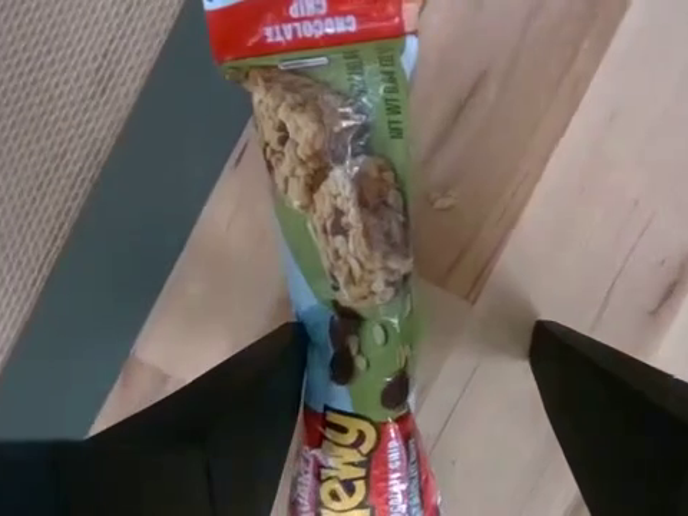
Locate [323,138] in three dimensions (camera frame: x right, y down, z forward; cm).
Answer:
(-0.4, -2.3, 9.0)

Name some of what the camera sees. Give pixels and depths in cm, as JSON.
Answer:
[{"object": "green-and-red foil-wrapped granola bar", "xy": [340, 215], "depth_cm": 9.0}]

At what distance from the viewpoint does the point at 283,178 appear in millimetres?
93

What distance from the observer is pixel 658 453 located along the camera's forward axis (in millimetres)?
62

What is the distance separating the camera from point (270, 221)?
114 mm

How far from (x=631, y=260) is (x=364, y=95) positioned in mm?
74

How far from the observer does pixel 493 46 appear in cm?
10.7

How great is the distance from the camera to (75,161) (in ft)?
0.389

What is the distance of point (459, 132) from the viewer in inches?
4.29

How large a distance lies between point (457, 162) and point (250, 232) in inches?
2.07

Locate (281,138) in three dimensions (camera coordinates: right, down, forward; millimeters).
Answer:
(-12, -24, 93)

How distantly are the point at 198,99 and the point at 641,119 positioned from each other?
0.347ft

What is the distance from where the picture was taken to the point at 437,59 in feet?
0.357

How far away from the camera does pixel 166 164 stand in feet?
0.381

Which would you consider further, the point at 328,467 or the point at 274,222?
the point at 274,222

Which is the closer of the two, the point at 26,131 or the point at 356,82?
the point at 356,82

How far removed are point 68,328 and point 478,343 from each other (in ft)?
0.332
